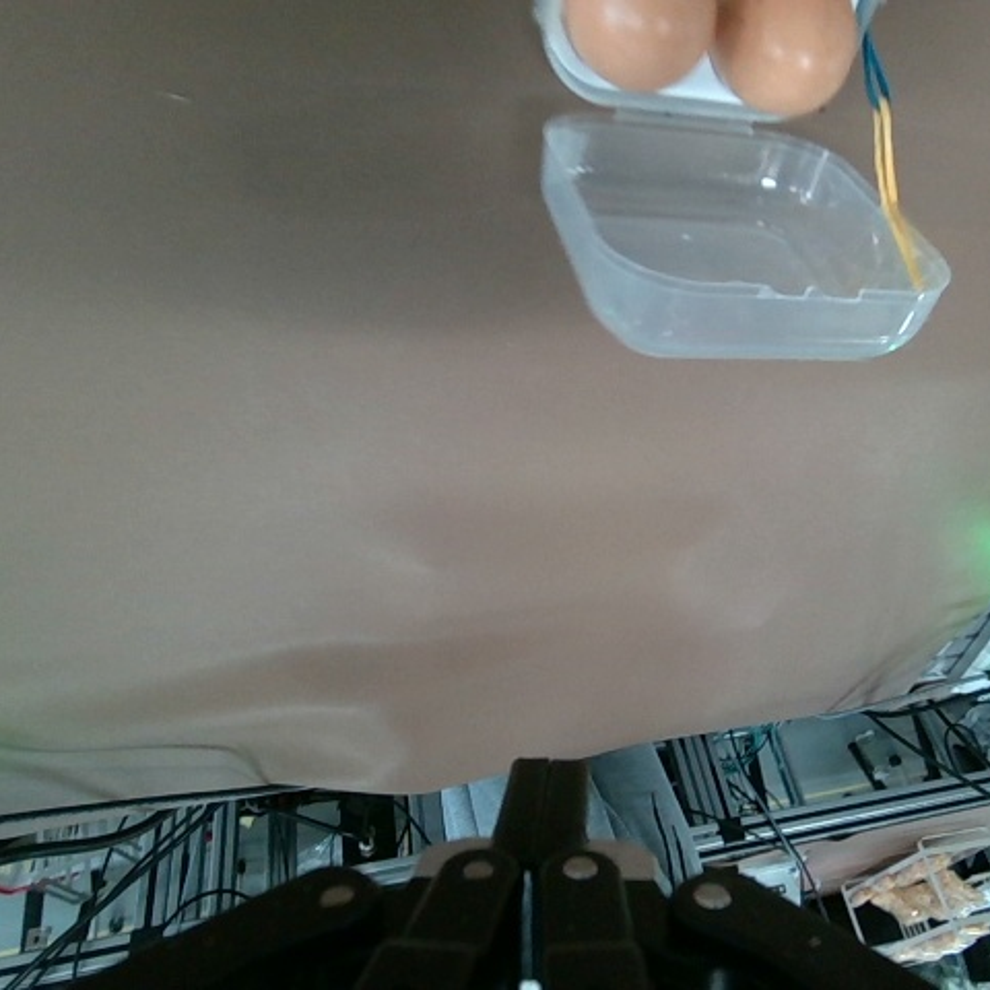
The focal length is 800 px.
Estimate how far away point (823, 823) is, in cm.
140.7
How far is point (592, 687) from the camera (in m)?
0.680
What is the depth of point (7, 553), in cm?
39.6
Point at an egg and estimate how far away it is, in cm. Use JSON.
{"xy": [640, 42], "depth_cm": 22.0}
